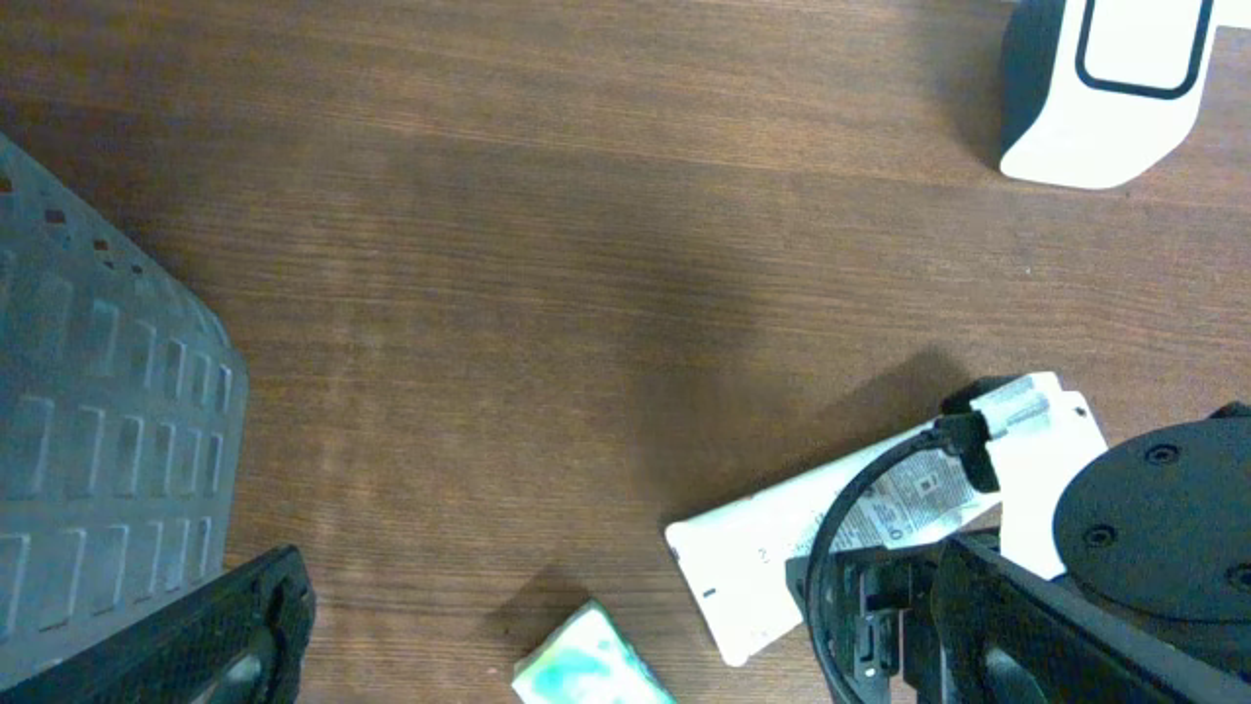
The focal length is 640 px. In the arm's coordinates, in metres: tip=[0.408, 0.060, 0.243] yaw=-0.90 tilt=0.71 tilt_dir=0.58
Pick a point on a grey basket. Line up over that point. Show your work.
Grey basket: pixel (124, 372)
Going straight down, the gripper lands at: (588, 532)
Error right in the image ≈ -0.162 m
Error up in the image ≈ 0.055 m
Image right, in the arm's axes = (cos(yaw), sin(yaw)) = (cos(-0.90), sin(-0.90)) = (0.622, -0.783)
Image up, in the arm's axes = (-sin(yaw), cos(yaw)) = (0.783, 0.622)
Move = error right × image right + error up × image up = -0.162 × (0.622, -0.783) + 0.055 × (0.783, 0.622) = (-0.058, 0.161) m
Target = tip + move = (0.408, 0.060) + (-0.058, 0.161) = (0.350, 0.221) m
Length of the move = √((-0.058)² + 0.161²) = 0.171 m
Lined up already (within 0.02 m)? 0.171 ≥ 0.02, so no
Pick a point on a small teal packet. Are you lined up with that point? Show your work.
Small teal packet: pixel (583, 667)
Going straight down, the gripper lands at: (588, 532)
Error right in the image ≈ -0.001 m
Error up in the image ≈ -0.061 m
Image right, in the arm's axes = (cos(yaw), sin(yaw)) = (cos(-0.90), sin(-0.90)) = (0.622, -0.783)
Image up, in the arm's axes = (-sin(yaw), cos(yaw)) = (0.783, 0.622)
Move = error right × image right + error up × image up = -0.001 × (0.622, -0.783) + (-0.061) × (0.783, 0.622) = (-0.048, -0.037) m
Target = tip + move = (0.408, 0.060) + (-0.048, -0.037) = (0.360, 0.023) m
Length of the move = √((-0.048)² + (-0.037)²) = 0.061 m
Lined up (within 0.02 m)? 0.061 ≥ 0.02, so no
